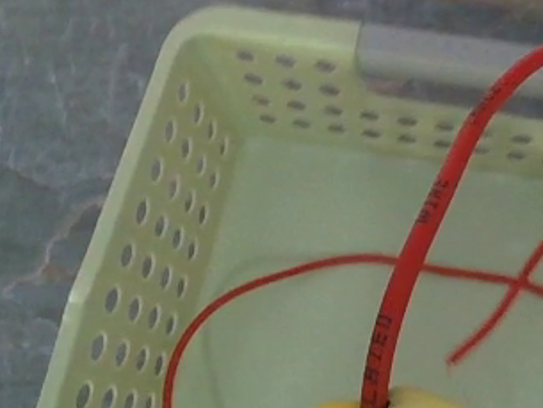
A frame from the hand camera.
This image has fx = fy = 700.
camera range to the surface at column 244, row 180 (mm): 304
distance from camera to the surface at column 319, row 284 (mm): 287
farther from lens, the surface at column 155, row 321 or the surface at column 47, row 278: surface at column 47, row 278
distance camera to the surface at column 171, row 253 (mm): 259
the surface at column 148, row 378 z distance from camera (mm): 258
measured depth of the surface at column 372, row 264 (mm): 286
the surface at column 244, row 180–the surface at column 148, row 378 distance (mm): 90
